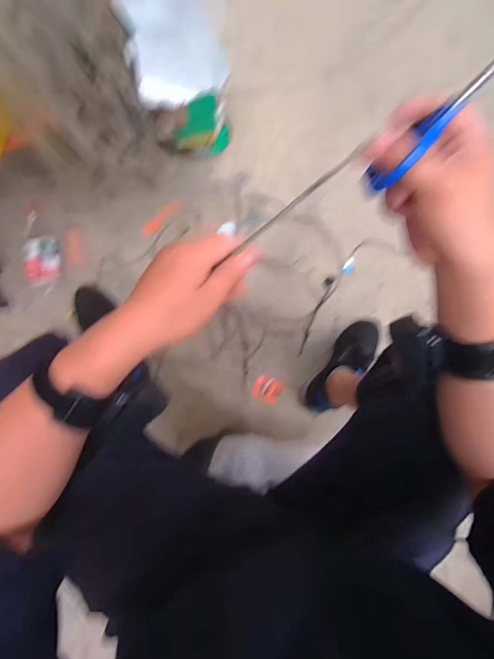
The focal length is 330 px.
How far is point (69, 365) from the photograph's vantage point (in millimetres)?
254

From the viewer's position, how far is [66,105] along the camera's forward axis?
0.359m

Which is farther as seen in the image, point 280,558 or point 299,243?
point 299,243

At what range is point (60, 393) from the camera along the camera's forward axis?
25.1cm

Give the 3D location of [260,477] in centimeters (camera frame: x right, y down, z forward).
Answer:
(2.4, 27.2, 61.0)

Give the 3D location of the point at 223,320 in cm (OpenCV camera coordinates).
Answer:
(-6.1, -2.4, 84.7)

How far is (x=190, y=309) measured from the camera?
0.271 metres

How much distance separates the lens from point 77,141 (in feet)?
1.279

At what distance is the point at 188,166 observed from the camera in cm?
83.6

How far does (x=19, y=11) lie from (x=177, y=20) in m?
0.487

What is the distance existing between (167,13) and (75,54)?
0.427 meters

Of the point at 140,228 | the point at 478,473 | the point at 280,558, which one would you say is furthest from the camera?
the point at 140,228

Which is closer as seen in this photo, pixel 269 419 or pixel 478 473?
pixel 478 473

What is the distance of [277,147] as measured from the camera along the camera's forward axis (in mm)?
895

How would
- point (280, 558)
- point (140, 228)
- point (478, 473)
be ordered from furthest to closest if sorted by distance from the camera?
point (140, 228), point (280, 558), point (478, 473)

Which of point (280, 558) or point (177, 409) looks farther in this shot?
point (177, 409)

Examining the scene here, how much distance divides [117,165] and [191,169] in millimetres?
415

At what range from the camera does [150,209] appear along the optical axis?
83.7cm

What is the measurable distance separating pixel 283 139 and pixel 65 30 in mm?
664

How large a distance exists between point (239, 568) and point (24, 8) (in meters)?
0.585

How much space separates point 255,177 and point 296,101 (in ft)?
0.736

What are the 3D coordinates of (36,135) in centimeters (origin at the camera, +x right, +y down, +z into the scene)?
(-24.1, -22.2, 38.0)

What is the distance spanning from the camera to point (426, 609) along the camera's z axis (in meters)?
0.294
